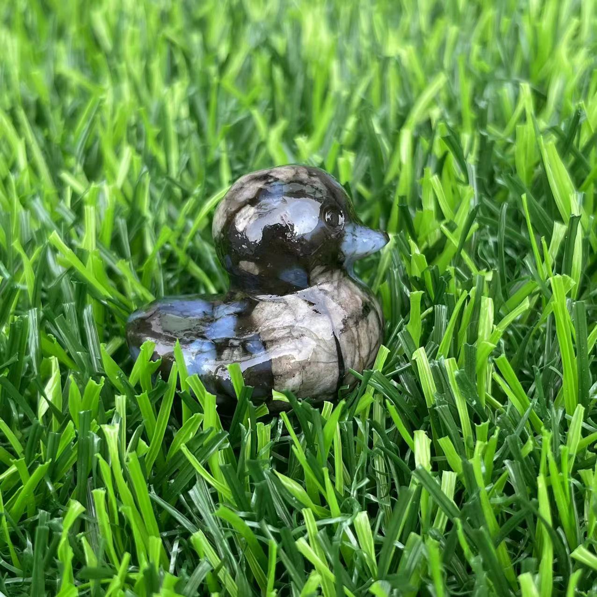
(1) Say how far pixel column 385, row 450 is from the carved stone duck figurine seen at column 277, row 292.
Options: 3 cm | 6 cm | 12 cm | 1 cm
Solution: 3 cm
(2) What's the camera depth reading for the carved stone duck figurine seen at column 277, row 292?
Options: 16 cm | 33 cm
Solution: 16 cm
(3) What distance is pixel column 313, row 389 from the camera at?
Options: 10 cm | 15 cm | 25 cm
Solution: 15 cm
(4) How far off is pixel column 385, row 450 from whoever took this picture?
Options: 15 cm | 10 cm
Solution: 15 cm
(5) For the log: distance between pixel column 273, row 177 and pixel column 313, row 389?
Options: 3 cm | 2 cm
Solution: 3 cm
